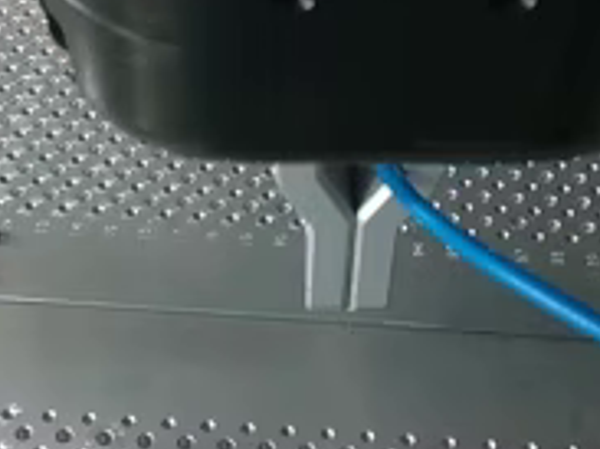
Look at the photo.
Query: Which of point x=542, y=371 and point x=470, y=178 is at the front, depth-wise? Return JSON.
Result: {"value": "point x=542, y=371"}
Query: Give me the depth of point x=18, y=368. In mm, please. No need to be exact. Return JSON.
Result: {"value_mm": 511}
Query: I'd like to know the distance between point x=447, y=358 and point x=63, y=329. In mm, please. No need to be exact. Return JSON.
Result: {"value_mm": 205}
Query: Could you estimate how far point x=247, y=198 is from the camera (mm)? No need to be exact. Return JSON.
Result: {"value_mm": 598}
Query: I want to know how far point x=63, y=329 is from the camera. In mm, please. No need to be exact. Return JSON.
Result: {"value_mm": 529}
Query: How far does point x=542, y=371 sit from point x=440, y=260 (mm)? No need to be exact. Return JSON.
Result: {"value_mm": 87}
